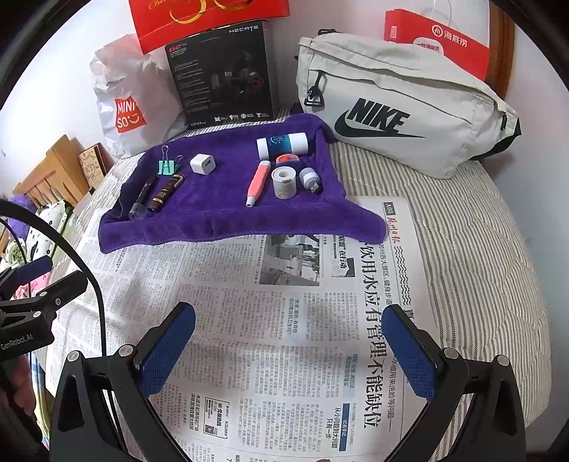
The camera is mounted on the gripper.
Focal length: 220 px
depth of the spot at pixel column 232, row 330 Approximately 7.4 inches.
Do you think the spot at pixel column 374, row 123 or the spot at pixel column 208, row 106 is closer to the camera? The spot at pixel column 374, row 123.
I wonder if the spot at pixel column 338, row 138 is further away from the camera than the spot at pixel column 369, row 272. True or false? True.
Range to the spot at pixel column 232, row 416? Approximately 5.5 inches.
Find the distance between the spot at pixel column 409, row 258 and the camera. Approximately 8.4 inches.
